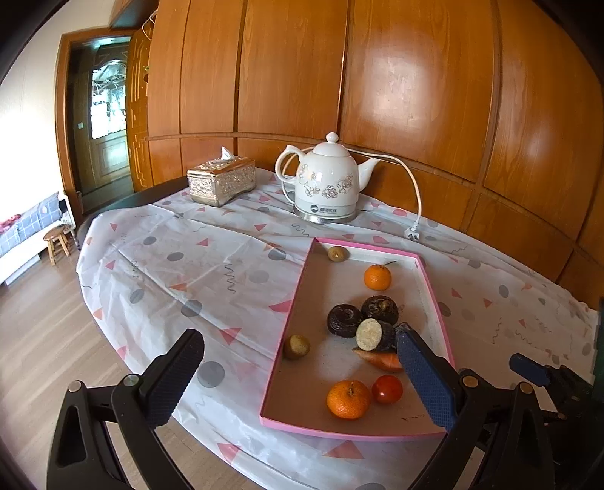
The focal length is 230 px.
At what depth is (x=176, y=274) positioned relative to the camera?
1.080 feet

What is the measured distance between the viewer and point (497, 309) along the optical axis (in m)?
0.311

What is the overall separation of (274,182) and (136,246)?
0.440 metres

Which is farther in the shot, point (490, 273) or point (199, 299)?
point (490, 273)

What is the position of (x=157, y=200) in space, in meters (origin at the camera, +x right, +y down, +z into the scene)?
(-0.428, -0.186, 0.587)

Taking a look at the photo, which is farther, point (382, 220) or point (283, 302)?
point (382, 220)

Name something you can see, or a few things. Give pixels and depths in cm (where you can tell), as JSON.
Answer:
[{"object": "tomato", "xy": [386, 389], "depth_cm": 18.0}, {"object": "white corded kettle", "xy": [326, 185], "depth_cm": 45.4}, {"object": "pink-rimmed tray", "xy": [292, 313], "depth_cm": 26.1}, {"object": "carrot", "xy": [377, 357], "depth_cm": 21.9}, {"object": "small stool", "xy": [56, 241]}, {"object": "ornate tissue box", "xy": [221, 181], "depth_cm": 52.9}]

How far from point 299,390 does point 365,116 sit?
58.7 cm

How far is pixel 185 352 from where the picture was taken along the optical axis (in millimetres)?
85

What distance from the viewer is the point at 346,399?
163mm

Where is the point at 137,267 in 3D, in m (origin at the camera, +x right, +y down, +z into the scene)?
(-0.283, 0.008, 0.334)

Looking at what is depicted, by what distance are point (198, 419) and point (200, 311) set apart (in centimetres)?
13.7

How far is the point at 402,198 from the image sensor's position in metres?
0.539

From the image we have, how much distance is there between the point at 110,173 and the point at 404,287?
14.161ft

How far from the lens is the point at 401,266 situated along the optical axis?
14.83 inches

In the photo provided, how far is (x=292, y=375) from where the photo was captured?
213 millimetres

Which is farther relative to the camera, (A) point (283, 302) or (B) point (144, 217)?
(B) point (144, 217)

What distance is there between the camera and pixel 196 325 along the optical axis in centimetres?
25.4
